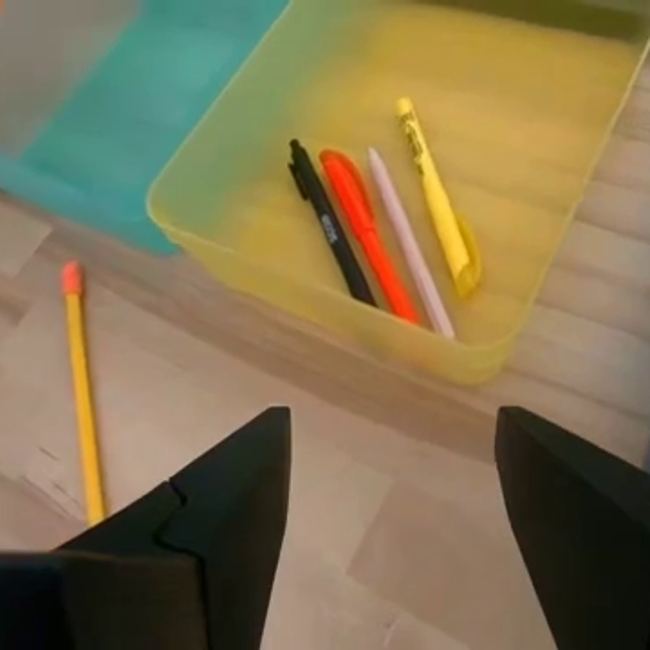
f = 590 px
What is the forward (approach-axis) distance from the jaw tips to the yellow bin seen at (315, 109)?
29.8 cm
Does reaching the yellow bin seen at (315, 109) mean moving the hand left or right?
Left
